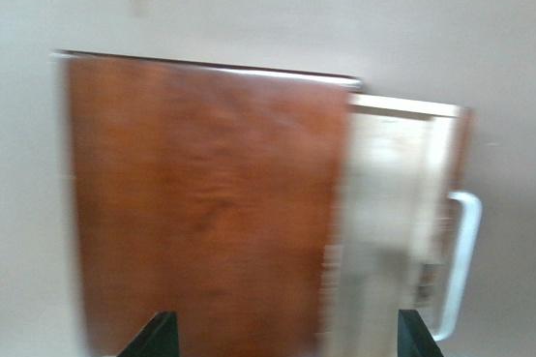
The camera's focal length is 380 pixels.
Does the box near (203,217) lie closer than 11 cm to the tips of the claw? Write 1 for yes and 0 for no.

0

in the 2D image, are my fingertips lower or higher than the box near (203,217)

lower

